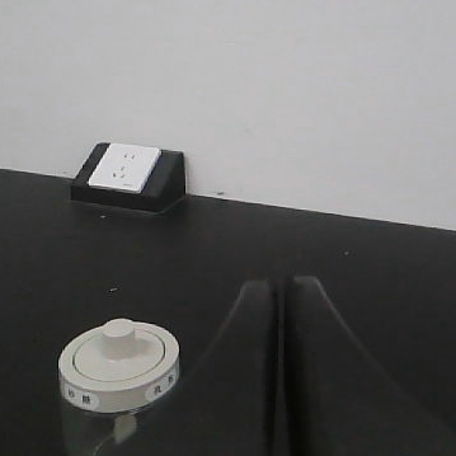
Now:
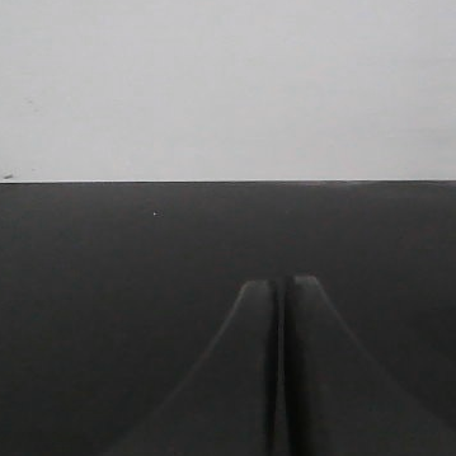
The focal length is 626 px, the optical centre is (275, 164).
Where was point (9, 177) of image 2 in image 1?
[221, 193]
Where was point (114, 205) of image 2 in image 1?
[311, 237]
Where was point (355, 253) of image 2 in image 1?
out of view
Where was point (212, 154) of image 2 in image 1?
[408, 197]
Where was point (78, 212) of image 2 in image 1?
[278, 240]
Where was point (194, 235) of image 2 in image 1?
[385, 284]
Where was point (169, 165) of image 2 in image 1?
[364, 202]
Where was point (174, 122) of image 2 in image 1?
[375, 163]
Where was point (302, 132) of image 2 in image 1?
out of view
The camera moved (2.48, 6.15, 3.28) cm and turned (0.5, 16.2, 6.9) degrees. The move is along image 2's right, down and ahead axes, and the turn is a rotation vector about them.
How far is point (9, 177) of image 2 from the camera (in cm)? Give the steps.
Match in image 1: (221, 193)
Lens distortion: small
Corrected for the turn = (221, 193) rotated by (-0.5, -16.2, -6.9) degrees = (38, 219)
Shift in y = 219 − 177 = 42 px
Pixels from centre = 219 − 164 = 55 px
Depth = (focal length × move down − pixels from centre × move ahead) ÷ shift = (626 × 6.15 − 55 × 3.28) ÷ 42 = (3849.9 − 180.4) ÷ 42 = 3669.5 ÷ 42 = 87.4 cm
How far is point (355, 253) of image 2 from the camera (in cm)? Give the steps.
Match in image 1: out of view, so can't triangulate
Depth by eye ≈ 64.7 cm
